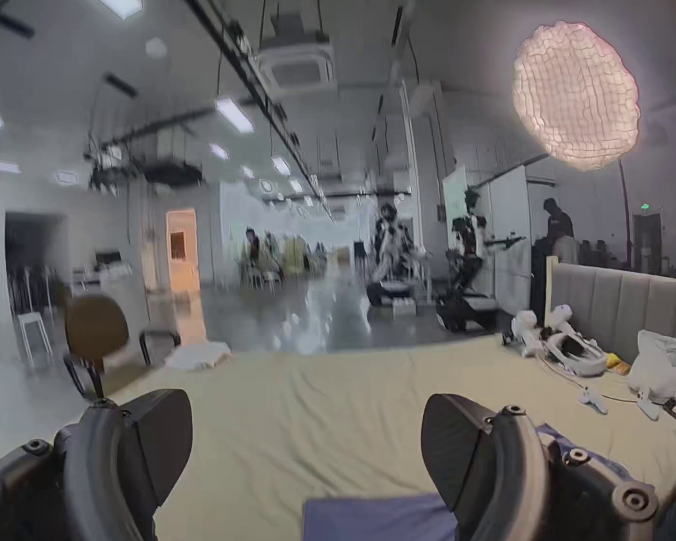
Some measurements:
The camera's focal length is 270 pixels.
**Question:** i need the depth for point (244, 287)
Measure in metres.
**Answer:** Roughly 6.64 m

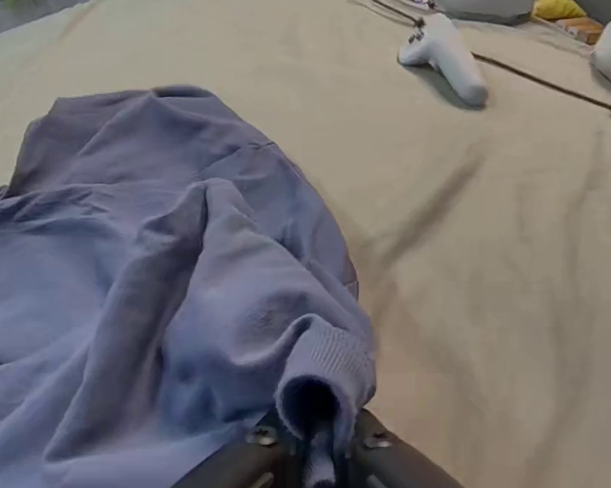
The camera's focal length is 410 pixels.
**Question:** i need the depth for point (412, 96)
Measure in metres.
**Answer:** Roughly 0.34 m

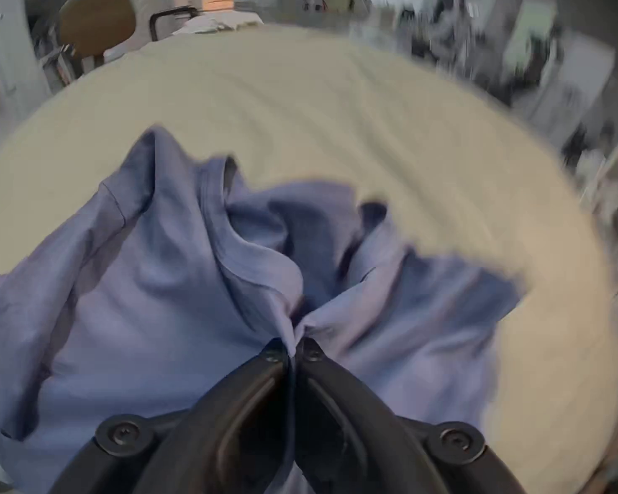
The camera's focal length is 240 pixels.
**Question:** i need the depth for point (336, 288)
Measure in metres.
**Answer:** Roughly 0.14 m

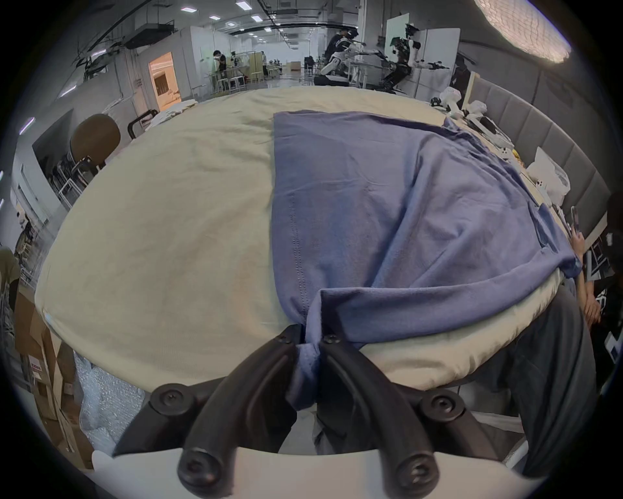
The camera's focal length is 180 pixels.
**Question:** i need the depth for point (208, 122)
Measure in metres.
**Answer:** Roughly 0.35 m

